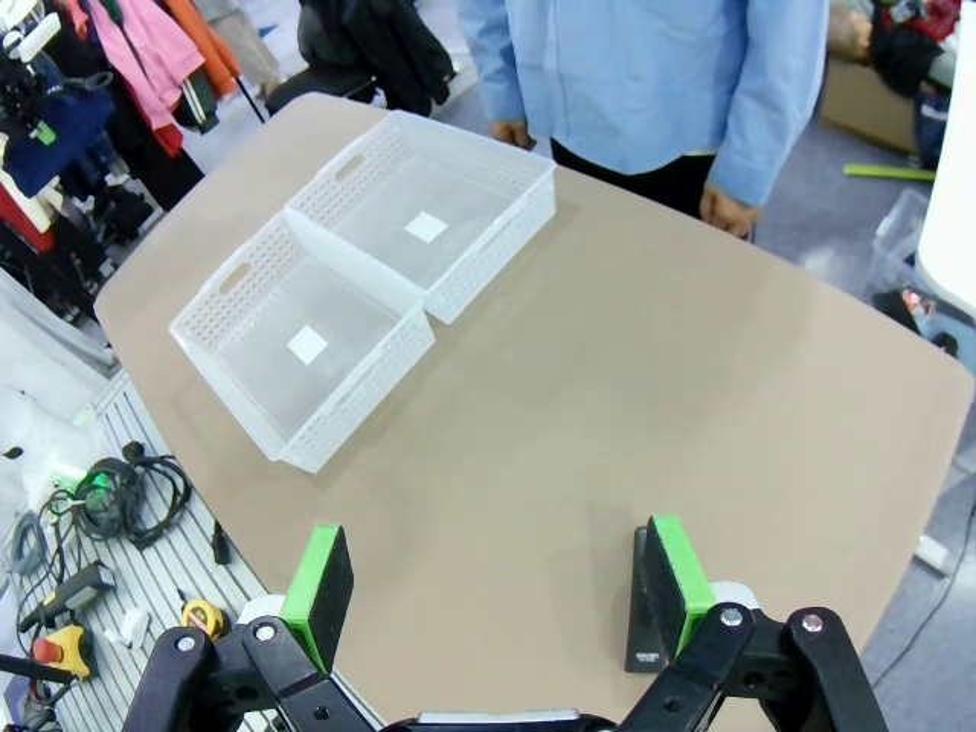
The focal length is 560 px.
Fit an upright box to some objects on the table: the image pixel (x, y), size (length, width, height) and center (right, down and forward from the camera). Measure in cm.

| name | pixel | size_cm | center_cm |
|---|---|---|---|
| white plastic basket | [301, 336] | [31.5, 22.5, 7.5] | [-22.9, -4.5, 61.0] |

